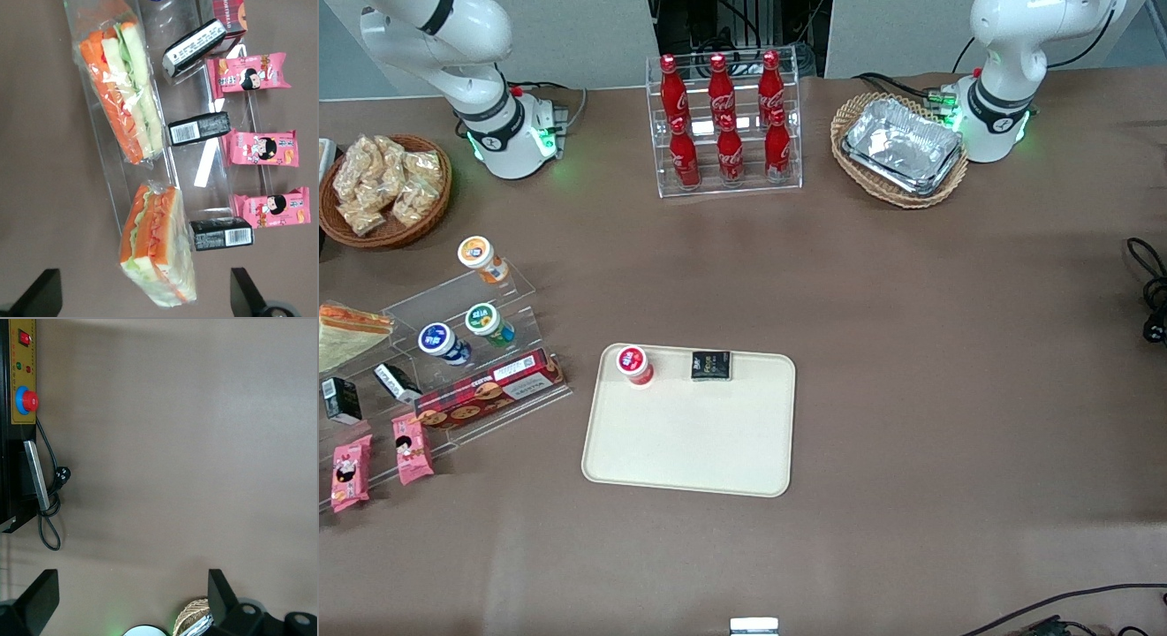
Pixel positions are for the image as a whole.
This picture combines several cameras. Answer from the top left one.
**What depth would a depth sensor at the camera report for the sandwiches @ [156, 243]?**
About 24.8 cm.

